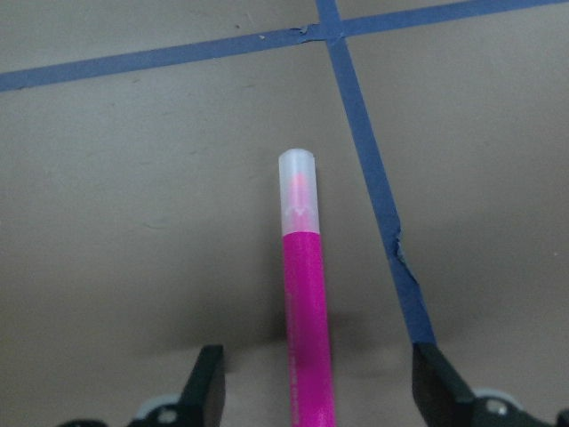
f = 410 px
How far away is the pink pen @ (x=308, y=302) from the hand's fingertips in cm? Approximately 2.5 centimetres.
